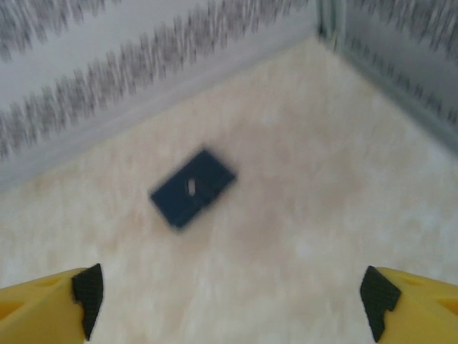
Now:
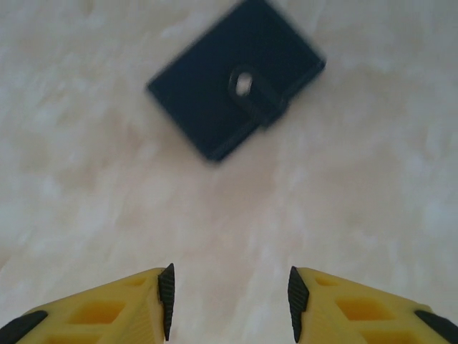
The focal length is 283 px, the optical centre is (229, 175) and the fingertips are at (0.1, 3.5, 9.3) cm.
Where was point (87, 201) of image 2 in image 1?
[111, 259]
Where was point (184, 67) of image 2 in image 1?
[167, 184]
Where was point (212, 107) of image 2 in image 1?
[177, 201]
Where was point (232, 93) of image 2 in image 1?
[187, 194]
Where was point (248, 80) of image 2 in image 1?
[193, 183]
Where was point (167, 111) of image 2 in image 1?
[157, 206]
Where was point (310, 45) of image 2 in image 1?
[227, 167]
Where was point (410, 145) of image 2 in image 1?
[286, 213]
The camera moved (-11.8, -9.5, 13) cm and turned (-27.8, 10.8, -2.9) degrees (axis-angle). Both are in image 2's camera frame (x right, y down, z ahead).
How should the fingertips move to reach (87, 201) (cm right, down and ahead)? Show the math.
Same point in image 1: (111, 259)
Lens distortion: small
With the camera's turn undone = (111, 259) rotated by (27.8, -10.8, 2.9) degrees = (44, 111)
Parallax in y = 111 - 201 = -90 px
Pixels from centre = 111 - 175 = -64 px
Depth = (focal length * move down - pixels from centre * move ahead) / parallax = (283 * (-9.5) - (-64) * 13) / (-90) = (-2688.5 - (-832)) / (-90) = -1856.5 / (-90) = 20.6 cm
Right of the camera = (x - centre x) * depth / focal length = (87 - 229) * 20.6 / 283 = -10.3 cm
Down from the camera = (y - centre y) * depth / focal length = (201 - 175) * 20.6 / 283 = 1.9 cm
Offset = (right, down, depth) - fingertips = (-10.3, 1.9, 20.6) - (0.1, 3.5, 9.3) = (-10.4, -1.6, 11.3) cm
Between the fingers? no
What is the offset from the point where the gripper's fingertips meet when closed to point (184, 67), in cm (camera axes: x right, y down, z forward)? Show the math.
Same point in image 1: (167, 184)
Lens distortion: small
With the camera's turn undone = (167, 184) rotated by (27.8, -10.8, 2.9) degrees = (99, 27)
Parallax in x = 99 - 184 = -85 px
Pixels from centre = 99 - 229 = -130 px
Depth = (focal length * move right - pixels from centre * move ahead) / parallax = (283 * (-11.8) - (-130) * 13) / (-85) = (-3339.4 - (-1690)) / (-85) = -1649.4 / (-85) = 19.4 cm
Right of the camera = (x - centre x) * depth / focal length = (184 - 229) * 19.4 / 283 = -3.1 cm
Down from the camera = (y - centre y) * depth / focal length = (67 - 175) * 19.4 / 283 = -7.4 cm
Offset = (right, down, depth) - fingertips = (-3.1, -7.4, 19.4) - (0.1, 3.5, 9.3) = (-3.2, -10.9, 10.1) cm
Between the fingers? no
